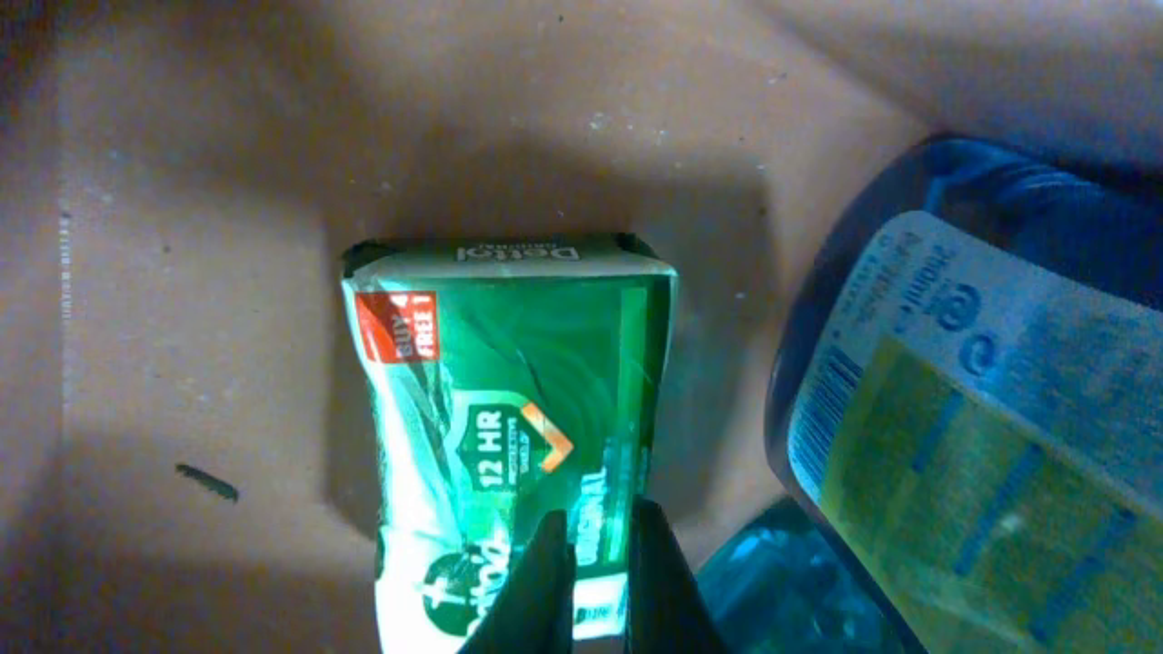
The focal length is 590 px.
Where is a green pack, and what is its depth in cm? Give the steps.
Position in the image: (511, 333)
Opposite edges: (380, 447), (650, 439)
Size in the image = sqrt((650 - 380)^2 + (447 - 439)^2) = 270 px
True size ≈ 4.7 cm
Distance = focal length * true size / size in the image = 590 * 4.7 / 270 = 10.3 cm
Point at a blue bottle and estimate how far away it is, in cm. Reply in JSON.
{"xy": [967, 389], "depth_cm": 8.1}
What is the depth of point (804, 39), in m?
0.109
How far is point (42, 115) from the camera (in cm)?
10.0
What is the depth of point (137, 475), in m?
0.129
